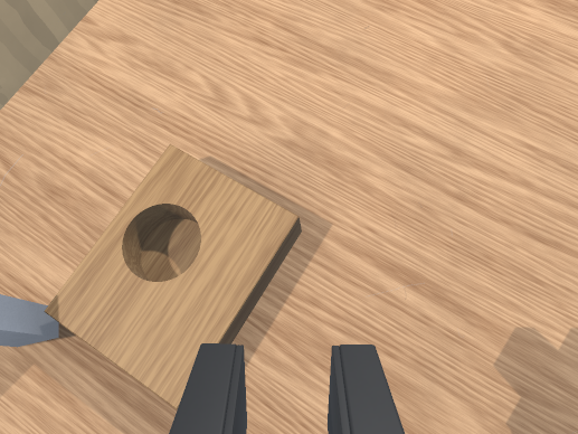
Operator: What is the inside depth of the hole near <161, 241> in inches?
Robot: 1 inch.
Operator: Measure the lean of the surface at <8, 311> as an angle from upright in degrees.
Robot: 0 degrees.
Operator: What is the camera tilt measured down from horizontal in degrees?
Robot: 71 degrees.
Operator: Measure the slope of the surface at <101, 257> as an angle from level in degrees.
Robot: 0 degrees.
